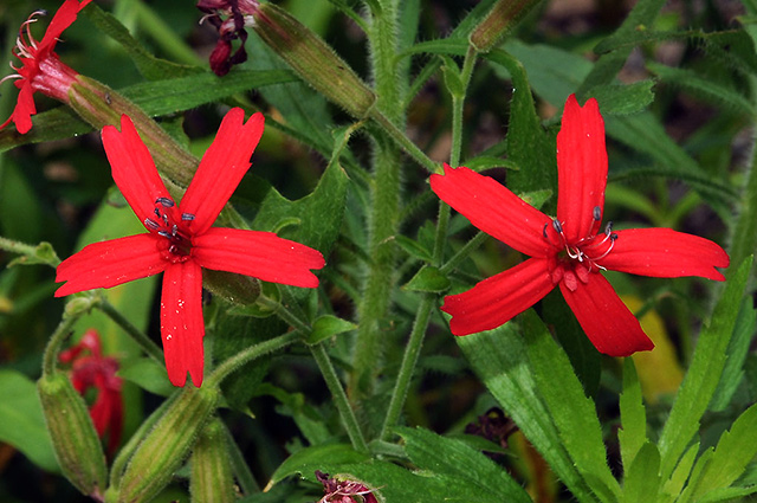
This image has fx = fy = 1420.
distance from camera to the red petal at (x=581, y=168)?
0.182 m.
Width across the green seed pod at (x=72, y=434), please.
0.007 m.
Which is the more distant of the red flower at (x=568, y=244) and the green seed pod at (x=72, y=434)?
The green seed pod.
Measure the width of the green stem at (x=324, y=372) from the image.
0.002 m.
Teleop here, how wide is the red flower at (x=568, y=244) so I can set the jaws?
0.038 m.
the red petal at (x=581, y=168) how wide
0.006 m.
